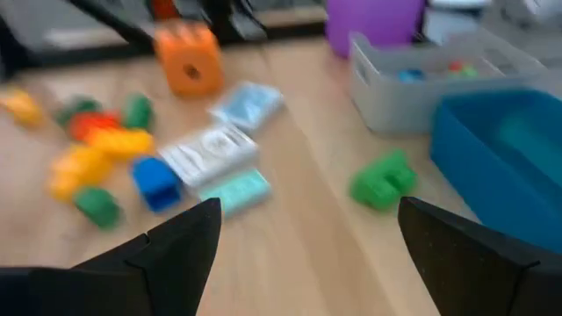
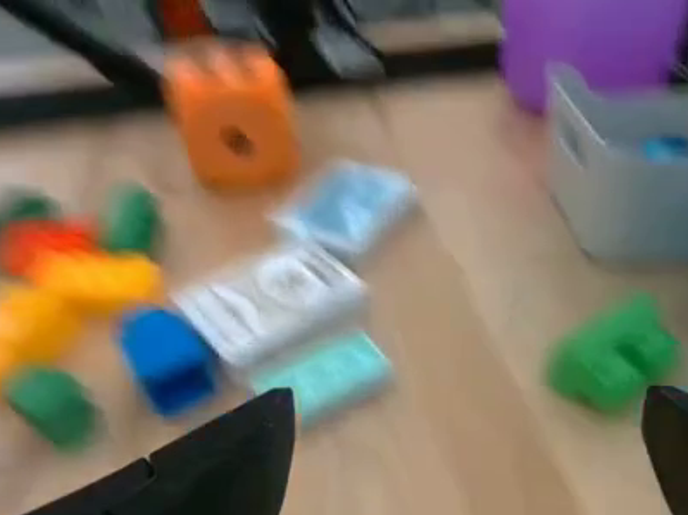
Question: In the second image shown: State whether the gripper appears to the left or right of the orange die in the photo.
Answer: right

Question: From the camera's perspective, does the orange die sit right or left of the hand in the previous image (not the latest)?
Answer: left

